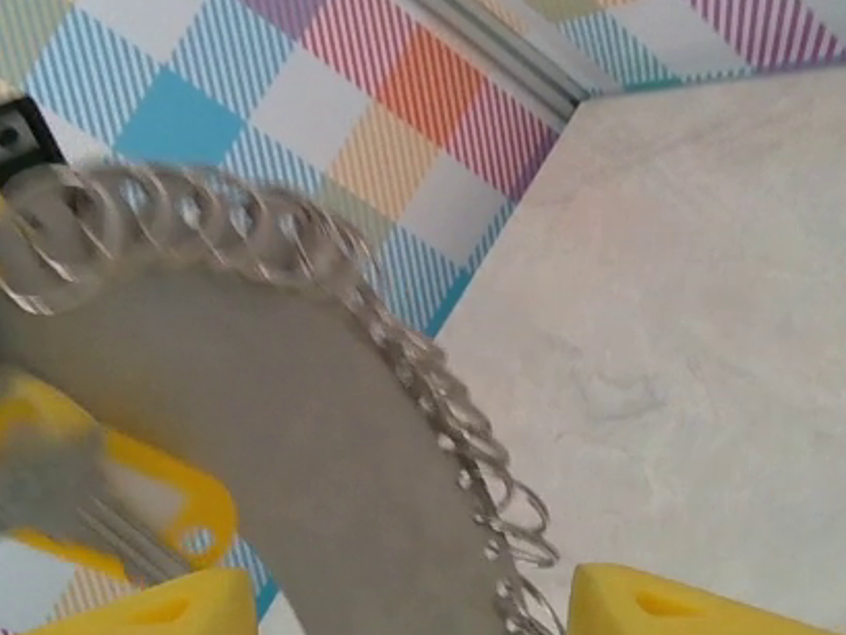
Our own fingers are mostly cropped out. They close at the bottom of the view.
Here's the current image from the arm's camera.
- Where does the key sit laterally compared with the fingertips? Use cm.
- left 5.7 cm
- How far must the jaws travel forward to reach the level of the key? Use cm.
- ~3.4 cm
